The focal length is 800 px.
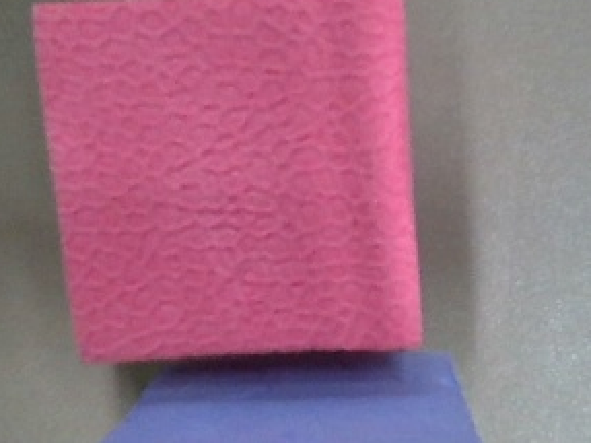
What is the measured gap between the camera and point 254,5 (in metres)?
0.13

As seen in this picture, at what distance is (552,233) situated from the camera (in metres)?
0.18

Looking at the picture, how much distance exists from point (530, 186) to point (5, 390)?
0.454 ft

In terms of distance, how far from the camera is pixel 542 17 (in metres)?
0.17

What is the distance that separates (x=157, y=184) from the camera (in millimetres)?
134

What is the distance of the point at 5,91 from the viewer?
7.56 inches

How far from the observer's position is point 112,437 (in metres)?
0.13

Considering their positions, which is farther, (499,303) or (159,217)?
(499,303)

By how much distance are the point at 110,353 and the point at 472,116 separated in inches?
3.75

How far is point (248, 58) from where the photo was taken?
128mm

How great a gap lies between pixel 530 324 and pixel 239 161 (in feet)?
0.30

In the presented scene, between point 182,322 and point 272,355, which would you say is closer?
point 182,322

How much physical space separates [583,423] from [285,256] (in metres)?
0.10

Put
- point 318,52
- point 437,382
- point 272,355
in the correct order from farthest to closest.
point 272,355 > point 437,382 > point 318,52

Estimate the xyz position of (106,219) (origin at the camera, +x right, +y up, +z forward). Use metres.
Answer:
(-0.031, 0.000, 0.136)

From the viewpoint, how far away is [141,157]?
13.3cm

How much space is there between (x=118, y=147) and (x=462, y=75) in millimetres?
84

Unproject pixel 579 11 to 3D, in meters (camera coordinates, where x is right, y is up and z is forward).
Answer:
(0.063, 0.047, 0.174)

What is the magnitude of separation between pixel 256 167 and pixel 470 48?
0.237 ft

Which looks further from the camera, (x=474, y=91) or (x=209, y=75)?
(x=474, y=91)

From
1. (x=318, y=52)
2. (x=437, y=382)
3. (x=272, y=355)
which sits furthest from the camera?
(x=272, y=355)

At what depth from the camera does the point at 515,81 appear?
0.584 ft

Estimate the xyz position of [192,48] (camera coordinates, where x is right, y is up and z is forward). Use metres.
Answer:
(-0.016, 0.028, 0.129)
